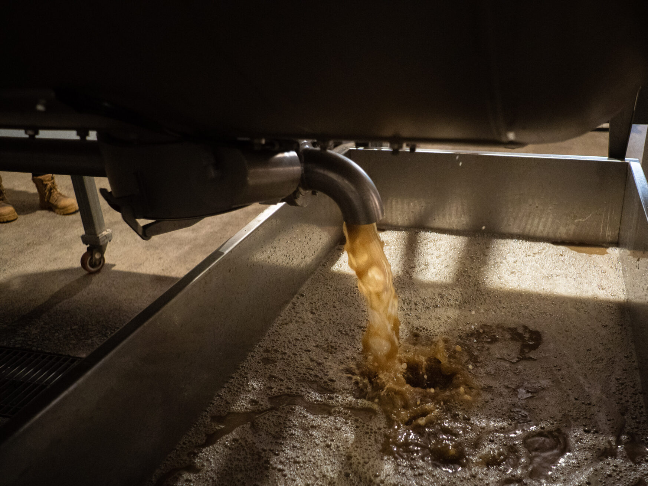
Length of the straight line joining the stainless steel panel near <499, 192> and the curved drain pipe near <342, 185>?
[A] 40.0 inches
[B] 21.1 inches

A

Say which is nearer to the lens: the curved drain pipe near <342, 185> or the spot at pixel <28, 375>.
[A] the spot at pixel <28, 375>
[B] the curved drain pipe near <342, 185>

B

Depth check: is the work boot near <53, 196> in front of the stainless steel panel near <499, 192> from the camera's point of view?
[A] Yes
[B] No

B

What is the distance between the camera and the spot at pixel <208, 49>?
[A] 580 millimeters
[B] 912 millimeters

B

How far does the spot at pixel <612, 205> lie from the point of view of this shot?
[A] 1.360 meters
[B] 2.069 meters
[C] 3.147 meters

B

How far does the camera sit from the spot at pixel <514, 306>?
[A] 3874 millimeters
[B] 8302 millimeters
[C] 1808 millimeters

C

